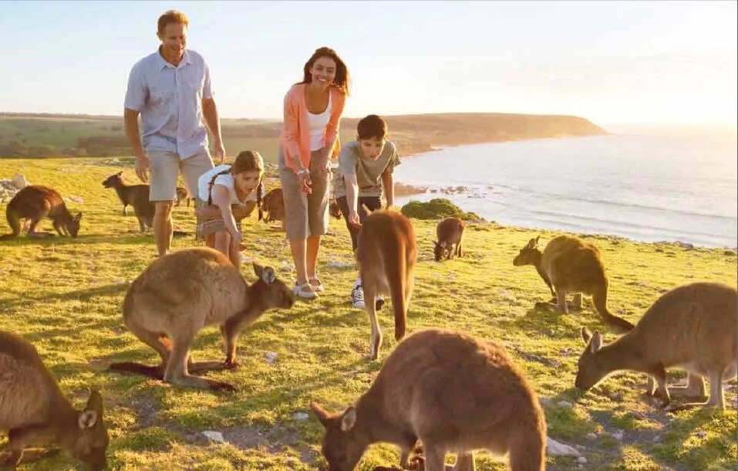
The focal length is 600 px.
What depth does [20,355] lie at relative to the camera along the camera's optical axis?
3609 millimetres

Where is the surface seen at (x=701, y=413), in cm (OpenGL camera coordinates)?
(296, -158, -531)

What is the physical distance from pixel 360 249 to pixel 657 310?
285 cm

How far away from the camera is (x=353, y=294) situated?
7.75 metres

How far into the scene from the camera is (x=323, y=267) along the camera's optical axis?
10266 millimetres

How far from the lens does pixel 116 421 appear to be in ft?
13.8

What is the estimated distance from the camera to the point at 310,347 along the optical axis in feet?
20.1

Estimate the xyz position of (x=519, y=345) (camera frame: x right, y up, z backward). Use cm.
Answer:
(172, -126, -683)

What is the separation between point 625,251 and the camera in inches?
730

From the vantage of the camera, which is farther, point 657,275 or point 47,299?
point 657,275

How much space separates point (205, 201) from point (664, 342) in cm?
494

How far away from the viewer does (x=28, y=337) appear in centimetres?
569

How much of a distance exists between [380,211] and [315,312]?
1930 millimetres

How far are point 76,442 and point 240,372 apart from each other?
1799mm

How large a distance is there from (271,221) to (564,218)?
99.4 ft

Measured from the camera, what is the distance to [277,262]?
10391mm

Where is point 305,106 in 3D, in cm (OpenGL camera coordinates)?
(-74, 150, -695)

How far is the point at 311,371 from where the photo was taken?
5.51 metres

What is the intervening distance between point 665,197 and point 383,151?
174ft

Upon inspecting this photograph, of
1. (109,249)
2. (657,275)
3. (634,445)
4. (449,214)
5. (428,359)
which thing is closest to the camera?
(428,359)

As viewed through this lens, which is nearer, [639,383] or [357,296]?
[639,383]

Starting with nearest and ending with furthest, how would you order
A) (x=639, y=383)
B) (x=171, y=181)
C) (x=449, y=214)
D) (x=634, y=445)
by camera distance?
1. (x=634, y=445)
2. (x=639, y=383)
3. (x=171, y=181)
4. (x=449, y=214)

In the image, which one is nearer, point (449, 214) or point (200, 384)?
point (200, 384)
